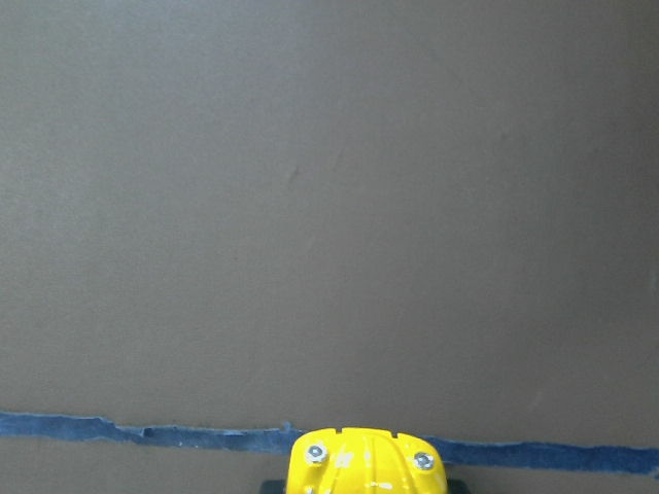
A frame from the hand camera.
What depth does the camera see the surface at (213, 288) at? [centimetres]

19.1

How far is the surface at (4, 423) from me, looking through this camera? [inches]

7.1

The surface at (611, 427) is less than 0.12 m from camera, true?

No.

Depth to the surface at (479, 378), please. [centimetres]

18.5

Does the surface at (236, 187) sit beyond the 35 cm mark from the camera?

No.

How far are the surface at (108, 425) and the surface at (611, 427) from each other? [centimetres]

19.0

